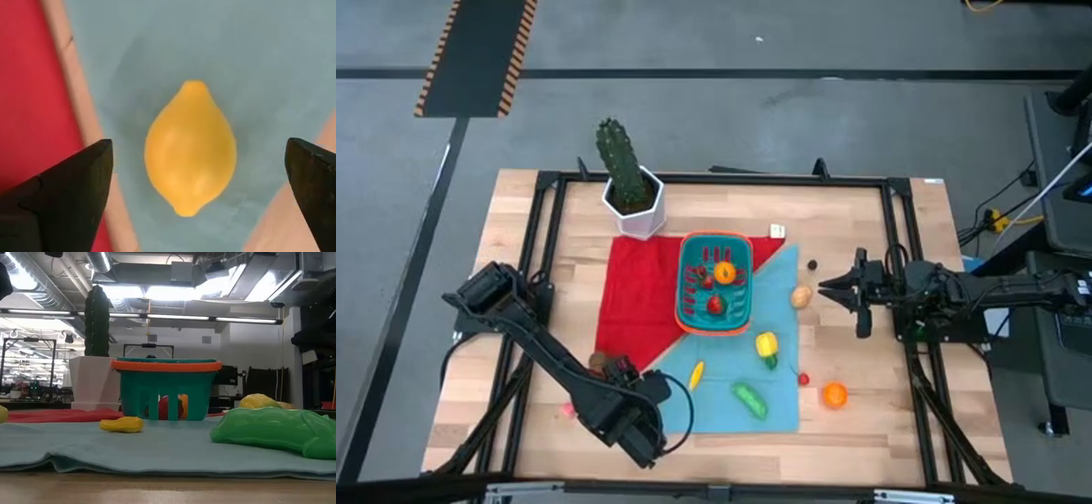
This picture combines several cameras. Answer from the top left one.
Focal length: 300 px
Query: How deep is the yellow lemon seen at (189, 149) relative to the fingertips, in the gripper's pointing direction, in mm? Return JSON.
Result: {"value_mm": 17}
